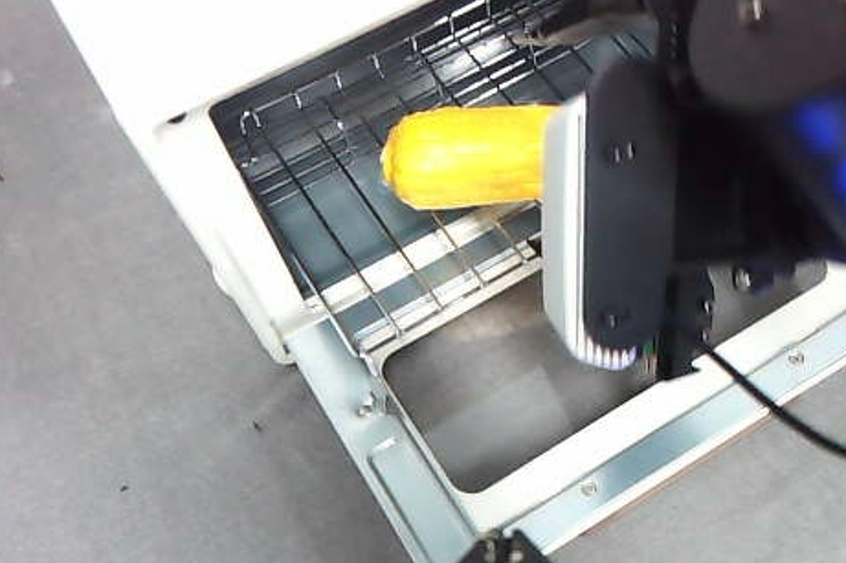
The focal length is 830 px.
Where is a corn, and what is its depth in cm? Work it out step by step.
Position in the image: (450, 158)
Edge pixels: (468, 108), (470, 204)
Apparent size = √((470 − 468)² + (204 − 108)²) = 96 px
Real size ≈ 4.1 cm
Depth = focal length × real size ÷ apparent size = 830 × 4.1 ÷ 96 = 35.4 cm
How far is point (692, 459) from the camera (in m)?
0.372
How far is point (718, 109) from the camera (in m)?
0.190
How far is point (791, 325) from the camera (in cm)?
40.3
